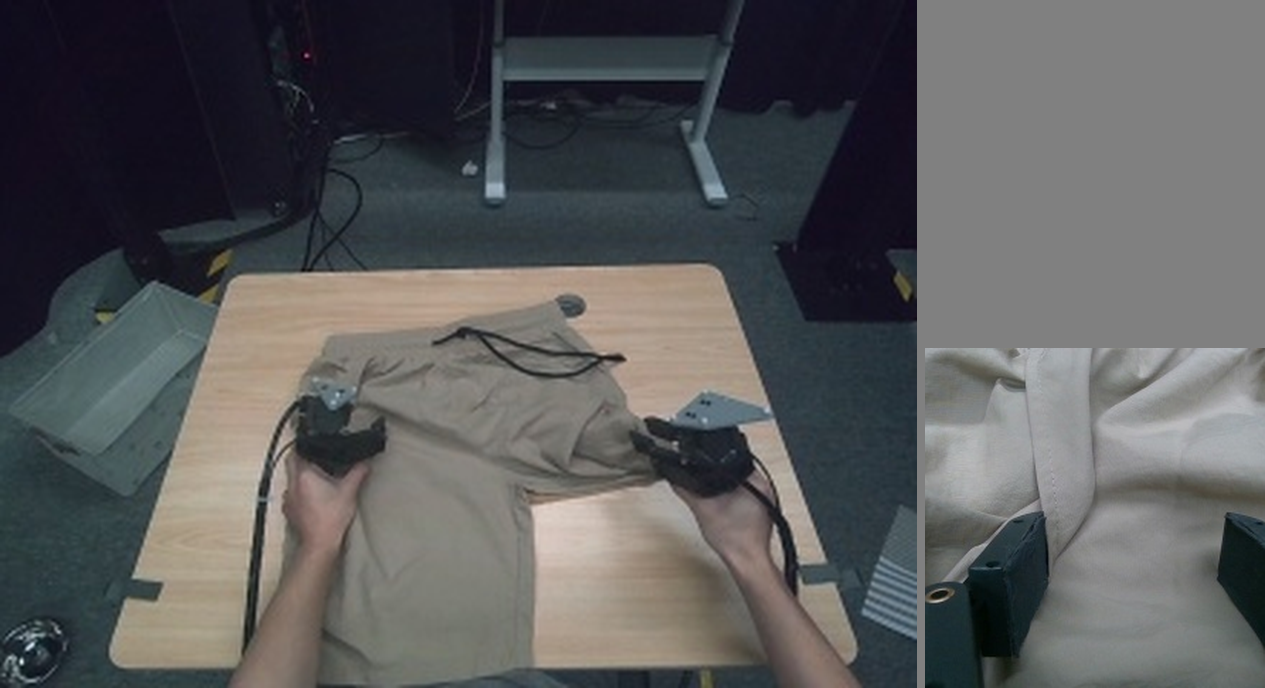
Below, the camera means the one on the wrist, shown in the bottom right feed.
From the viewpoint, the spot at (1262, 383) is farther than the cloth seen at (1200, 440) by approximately 27 mm.
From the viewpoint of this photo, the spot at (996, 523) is 109 mm away.
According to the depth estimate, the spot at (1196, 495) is 118 mm from the camera.
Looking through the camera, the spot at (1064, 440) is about 123 mm away.
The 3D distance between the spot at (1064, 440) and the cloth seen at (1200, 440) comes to 59 mm.
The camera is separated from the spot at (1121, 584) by 101 mm.
